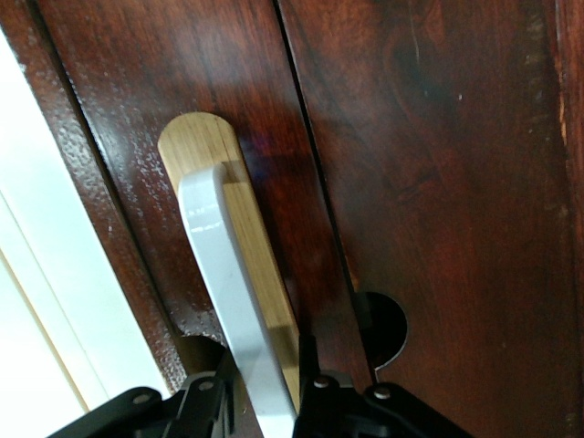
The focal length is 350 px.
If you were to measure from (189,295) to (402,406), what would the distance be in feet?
0.315

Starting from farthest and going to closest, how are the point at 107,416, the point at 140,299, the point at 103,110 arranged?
1. the point at 140,299
2. the point at 103,110
3. the point at 107,416

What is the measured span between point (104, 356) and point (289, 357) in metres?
0.085

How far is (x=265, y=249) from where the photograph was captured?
0.141m

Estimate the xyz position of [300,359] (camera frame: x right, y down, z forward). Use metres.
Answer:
(0.002, 0.052, 0.135)

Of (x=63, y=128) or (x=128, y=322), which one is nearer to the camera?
(x=63, y=128)

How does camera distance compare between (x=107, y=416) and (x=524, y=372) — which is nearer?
(x=107, y=416)

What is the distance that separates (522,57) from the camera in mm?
133

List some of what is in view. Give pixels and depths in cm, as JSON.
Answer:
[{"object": "handle", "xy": [219, 265], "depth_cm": 11.6}]

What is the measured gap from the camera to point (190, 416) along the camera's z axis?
3.65 inches

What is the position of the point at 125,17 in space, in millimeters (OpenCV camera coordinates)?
(-59, -71, 121)

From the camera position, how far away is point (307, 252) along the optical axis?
150 mm

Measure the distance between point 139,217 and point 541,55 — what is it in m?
0.168

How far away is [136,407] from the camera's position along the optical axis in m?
0.102

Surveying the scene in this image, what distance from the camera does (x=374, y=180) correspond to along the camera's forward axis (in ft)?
0.469

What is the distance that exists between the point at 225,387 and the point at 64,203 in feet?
0.312

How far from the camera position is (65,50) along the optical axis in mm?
124

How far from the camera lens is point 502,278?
0.518 ft
